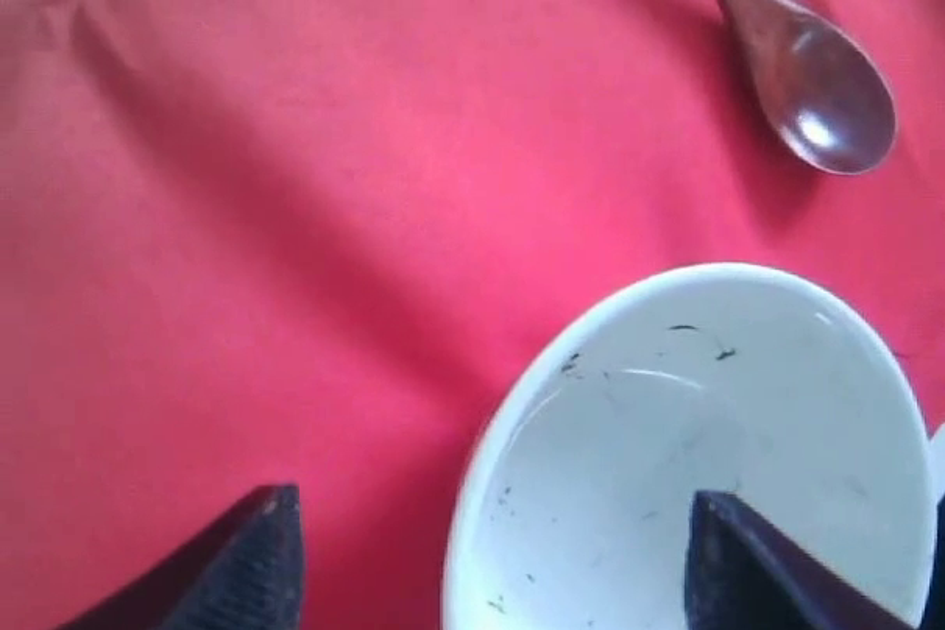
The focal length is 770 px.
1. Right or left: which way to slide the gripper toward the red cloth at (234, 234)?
left
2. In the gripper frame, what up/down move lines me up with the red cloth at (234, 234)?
up 3.4 cm
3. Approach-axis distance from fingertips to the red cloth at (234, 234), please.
6.8 cm
